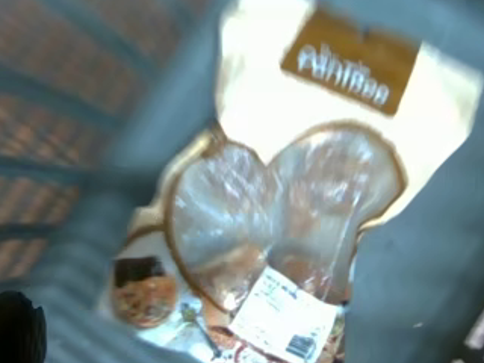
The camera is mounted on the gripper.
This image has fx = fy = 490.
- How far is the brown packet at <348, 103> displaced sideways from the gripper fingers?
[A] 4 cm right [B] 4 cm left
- [A]
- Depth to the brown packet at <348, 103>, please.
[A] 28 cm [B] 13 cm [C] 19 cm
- [A]
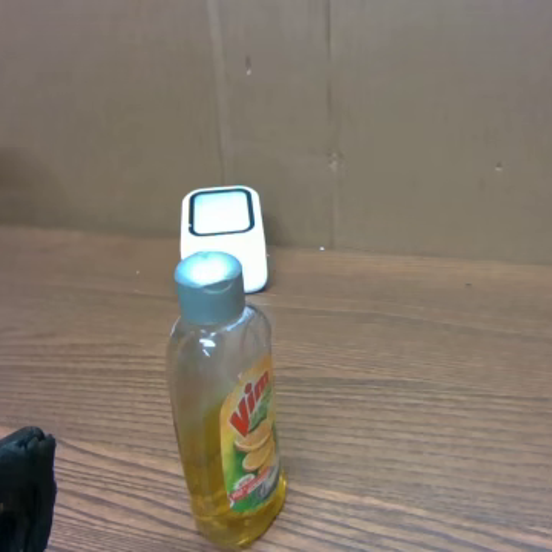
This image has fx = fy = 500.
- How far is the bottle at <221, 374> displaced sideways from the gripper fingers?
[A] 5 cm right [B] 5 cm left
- [B]
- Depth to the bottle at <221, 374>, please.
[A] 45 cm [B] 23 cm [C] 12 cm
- [B]
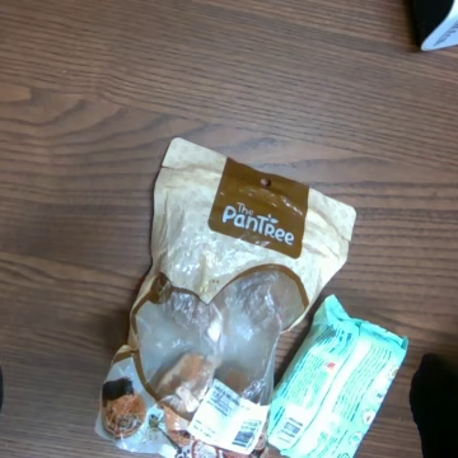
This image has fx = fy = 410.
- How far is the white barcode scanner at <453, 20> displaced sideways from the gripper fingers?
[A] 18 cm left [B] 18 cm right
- [B]
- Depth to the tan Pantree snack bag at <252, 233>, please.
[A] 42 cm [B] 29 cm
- [B]
